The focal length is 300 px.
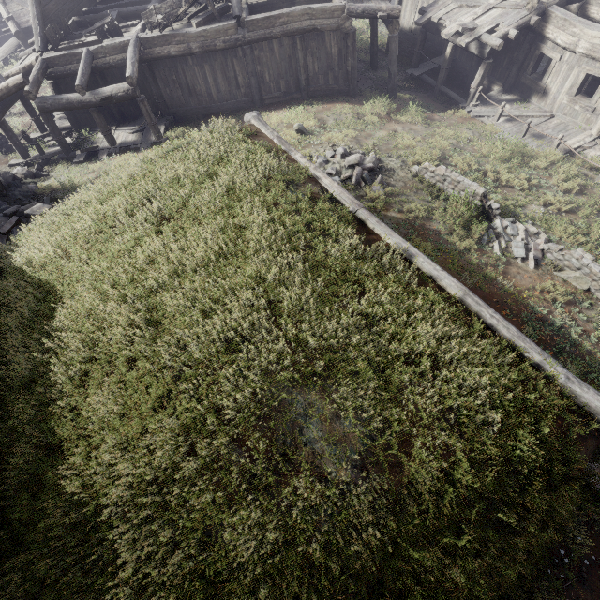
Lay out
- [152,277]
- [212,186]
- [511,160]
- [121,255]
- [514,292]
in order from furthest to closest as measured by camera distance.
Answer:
1. [511,160]
2. [514,292]
3. [212,186]
4. [121,255]
5. [152,277]

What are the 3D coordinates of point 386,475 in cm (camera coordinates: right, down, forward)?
(81, 164, 281)

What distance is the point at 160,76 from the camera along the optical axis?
47.0 feet

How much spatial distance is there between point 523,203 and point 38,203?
17757 millimetres

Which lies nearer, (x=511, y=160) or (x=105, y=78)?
(x=511, y=160)

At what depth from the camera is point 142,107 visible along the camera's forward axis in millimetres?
13344

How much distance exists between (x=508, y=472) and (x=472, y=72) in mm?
20785

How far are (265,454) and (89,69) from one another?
17865 millimetres

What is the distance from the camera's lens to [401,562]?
8.81ft

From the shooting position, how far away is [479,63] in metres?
16.0

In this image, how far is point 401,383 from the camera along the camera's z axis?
323 cm

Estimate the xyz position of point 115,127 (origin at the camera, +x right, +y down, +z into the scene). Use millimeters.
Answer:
(-9504, -8875, 15477)

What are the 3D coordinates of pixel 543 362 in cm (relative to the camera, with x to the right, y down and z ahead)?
(277, 71, 341)

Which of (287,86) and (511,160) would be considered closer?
(511,160)

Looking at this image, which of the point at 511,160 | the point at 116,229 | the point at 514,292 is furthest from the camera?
the point at 511,160

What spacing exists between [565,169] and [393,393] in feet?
45.5

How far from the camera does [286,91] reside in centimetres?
1525

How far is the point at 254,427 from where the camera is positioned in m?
3.06

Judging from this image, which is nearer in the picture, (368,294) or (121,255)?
(368,294)

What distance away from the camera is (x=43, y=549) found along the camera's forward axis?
109 inches

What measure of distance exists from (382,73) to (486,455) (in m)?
20.9

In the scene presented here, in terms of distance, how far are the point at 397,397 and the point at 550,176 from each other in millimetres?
13436

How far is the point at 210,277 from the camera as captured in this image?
398cm
